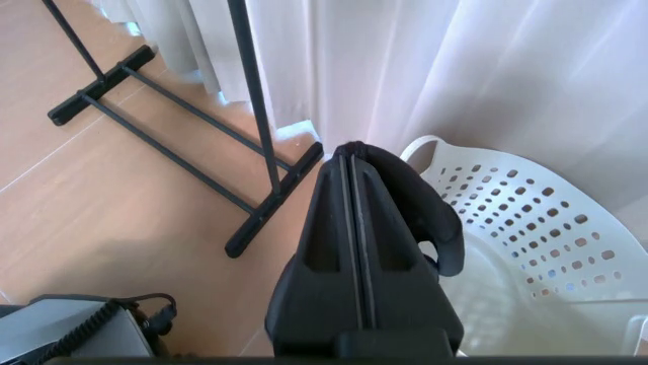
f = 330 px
1. Distance from the point at column 107, row 121 to the point at column 253, row 345, in mm?
I get 838 millimetres.
2. distance from camera to the point at column 107, row 121, in mm?
1046 millimetres.
3. In this picture, how far from the camera is the point at column 117, row 61, in mm?
Depth: 1183 millimetres.
